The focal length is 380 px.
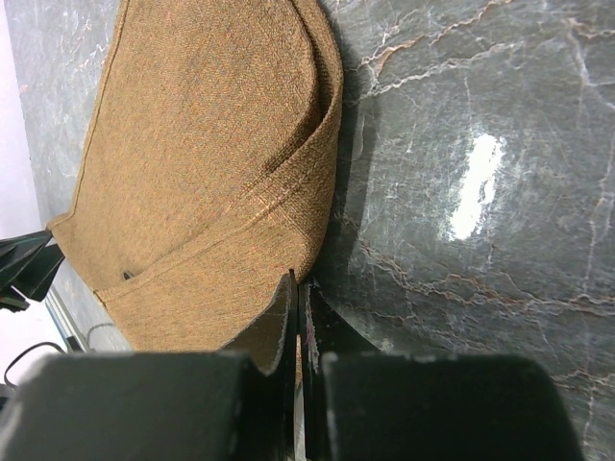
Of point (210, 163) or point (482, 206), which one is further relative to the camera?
point (210, 163)

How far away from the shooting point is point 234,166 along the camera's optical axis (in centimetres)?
17.4

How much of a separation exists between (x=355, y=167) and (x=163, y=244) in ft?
0.555

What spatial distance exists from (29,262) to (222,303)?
35.7 cm

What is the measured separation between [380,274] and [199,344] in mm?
146

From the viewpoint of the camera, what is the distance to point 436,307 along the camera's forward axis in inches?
4.49

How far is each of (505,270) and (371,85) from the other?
0.219 ft

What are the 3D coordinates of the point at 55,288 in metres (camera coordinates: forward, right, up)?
(0.630, -0.424, -0.097)

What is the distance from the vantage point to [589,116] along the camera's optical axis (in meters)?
0.079

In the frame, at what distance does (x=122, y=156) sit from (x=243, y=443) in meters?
0.284

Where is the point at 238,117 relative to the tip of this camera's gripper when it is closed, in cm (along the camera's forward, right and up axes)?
(1.6, -2.7, 7.1)

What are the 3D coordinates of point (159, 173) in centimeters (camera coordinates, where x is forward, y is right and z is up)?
(23.6, -9.2, 3.7)

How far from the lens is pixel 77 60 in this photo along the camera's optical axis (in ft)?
1.049

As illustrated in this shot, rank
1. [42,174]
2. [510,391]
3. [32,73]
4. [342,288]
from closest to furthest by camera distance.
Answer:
[510,391] < [342,288] < [32,73] < [42,174]

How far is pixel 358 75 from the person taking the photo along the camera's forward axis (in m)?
0.119

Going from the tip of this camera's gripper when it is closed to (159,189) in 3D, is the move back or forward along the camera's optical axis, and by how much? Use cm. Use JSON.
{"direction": "forward", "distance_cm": 9.1}

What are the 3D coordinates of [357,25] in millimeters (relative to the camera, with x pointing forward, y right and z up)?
(116, 16, 64)

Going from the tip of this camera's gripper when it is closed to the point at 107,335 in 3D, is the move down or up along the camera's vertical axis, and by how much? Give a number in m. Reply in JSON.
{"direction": "down", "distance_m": 0.099}

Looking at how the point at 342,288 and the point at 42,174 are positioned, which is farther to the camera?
the point at 42,174

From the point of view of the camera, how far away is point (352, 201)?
130 millimetres

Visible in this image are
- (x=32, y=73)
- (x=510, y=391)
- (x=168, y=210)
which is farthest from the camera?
(x=32, y=73)

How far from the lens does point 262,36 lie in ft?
0.479

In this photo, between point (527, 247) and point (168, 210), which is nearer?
point (527, 247)

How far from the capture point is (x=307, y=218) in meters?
0.131

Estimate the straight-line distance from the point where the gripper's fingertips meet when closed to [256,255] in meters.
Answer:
0.029

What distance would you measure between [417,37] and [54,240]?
0.520 meters

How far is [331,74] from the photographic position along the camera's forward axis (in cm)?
12.5
